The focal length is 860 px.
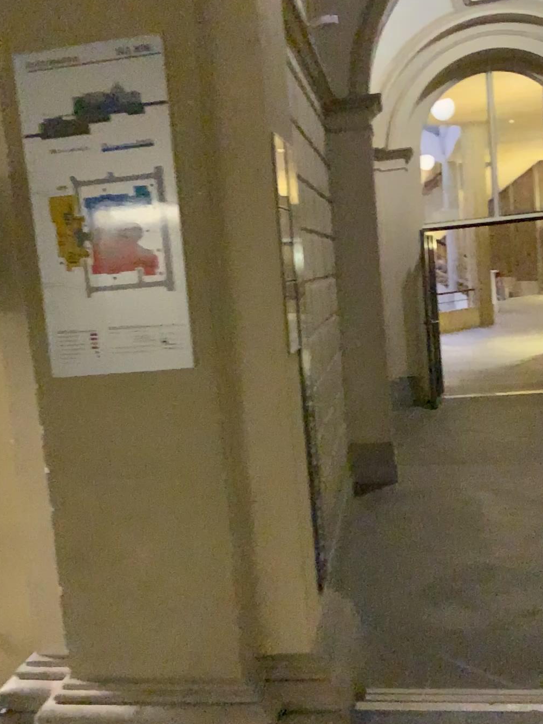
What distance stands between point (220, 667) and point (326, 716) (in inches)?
14.5

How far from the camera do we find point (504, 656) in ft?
12.8

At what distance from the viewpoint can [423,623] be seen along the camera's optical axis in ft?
14.3

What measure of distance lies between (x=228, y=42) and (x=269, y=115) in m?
0.23

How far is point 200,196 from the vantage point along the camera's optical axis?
7.98 ft

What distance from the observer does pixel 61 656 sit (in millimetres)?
2684

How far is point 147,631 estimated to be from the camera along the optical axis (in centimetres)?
254

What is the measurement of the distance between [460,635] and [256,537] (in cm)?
205

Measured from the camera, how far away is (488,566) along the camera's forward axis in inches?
197

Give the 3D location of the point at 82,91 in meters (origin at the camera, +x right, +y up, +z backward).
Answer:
(-0.52, 0.75, -2.36)

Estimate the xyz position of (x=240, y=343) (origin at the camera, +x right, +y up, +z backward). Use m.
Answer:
(-0.09, 0.06, -2.52)

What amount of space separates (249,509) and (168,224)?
0.85 meters

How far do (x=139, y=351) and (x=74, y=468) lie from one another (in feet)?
1.37

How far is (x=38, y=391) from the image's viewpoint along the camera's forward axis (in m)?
2.50

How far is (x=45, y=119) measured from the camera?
2380mm

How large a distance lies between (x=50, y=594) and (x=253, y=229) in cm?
134

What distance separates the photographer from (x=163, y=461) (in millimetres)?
2467

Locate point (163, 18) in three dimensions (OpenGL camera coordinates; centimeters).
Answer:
(-29, 92, -230)
